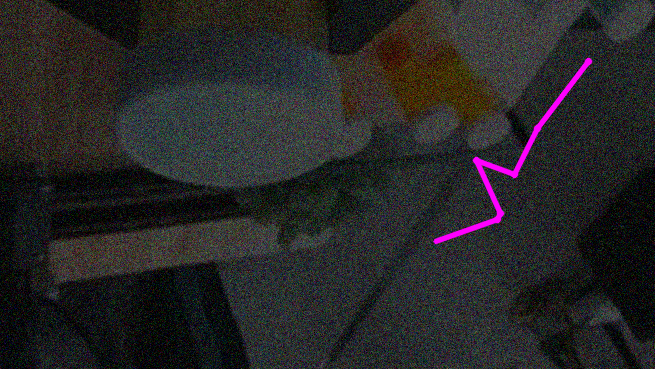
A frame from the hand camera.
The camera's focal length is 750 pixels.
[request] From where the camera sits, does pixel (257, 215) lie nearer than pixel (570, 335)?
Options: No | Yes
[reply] Yes
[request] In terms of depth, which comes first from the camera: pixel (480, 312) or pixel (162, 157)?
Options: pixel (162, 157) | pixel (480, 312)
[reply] pixel (162, 157)
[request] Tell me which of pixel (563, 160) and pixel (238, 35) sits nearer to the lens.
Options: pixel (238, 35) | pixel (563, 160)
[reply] pixel (238, 35)
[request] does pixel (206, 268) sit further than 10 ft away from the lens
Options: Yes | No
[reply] No
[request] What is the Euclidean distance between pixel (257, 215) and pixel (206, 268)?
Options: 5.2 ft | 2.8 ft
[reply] 5.2 ft
